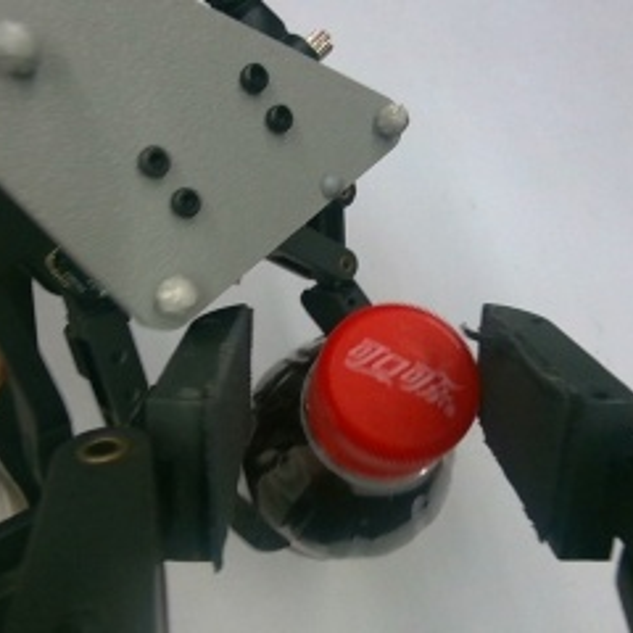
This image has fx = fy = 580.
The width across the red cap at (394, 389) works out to 29 mm.
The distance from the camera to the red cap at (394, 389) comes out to 92 mm.
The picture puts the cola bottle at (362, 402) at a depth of 91 mm.
